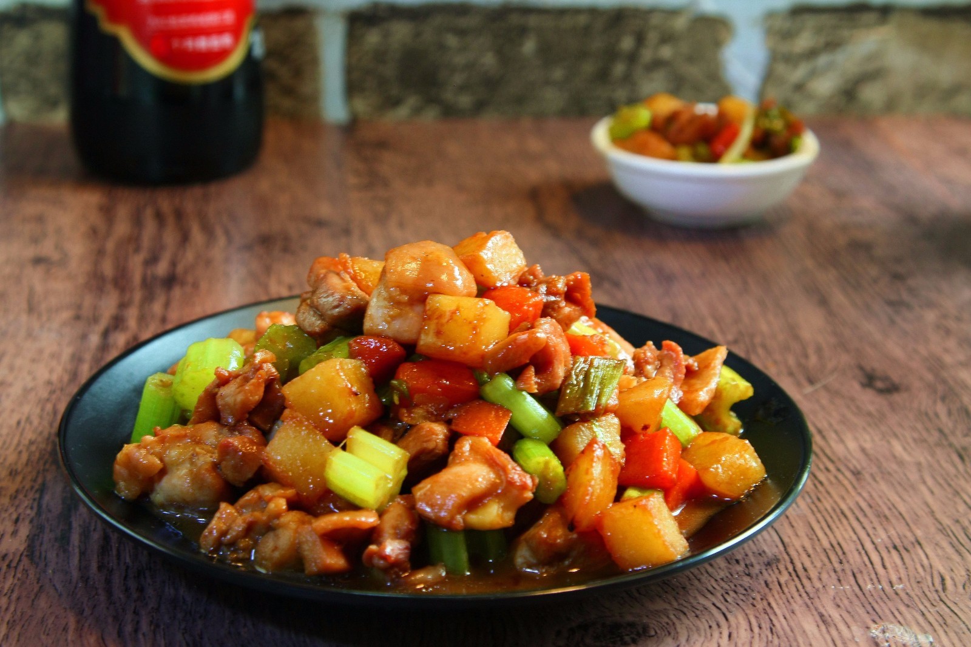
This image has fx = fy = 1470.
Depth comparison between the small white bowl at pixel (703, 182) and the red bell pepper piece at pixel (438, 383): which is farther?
Comparing the red bell pepper piece at pixel (438, 383) and the small white bowl at pixel (703, 182), the more distant object is the small white bowl.
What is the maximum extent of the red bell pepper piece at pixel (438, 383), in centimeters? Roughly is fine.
The real-world length of the red bell pepper piece at pixel (438, 383) comes to approximately 2 cm.
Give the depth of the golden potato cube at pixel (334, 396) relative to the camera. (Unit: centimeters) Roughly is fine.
The golden potato cube at pixel (334, 396) is at a depth of 39 cm.
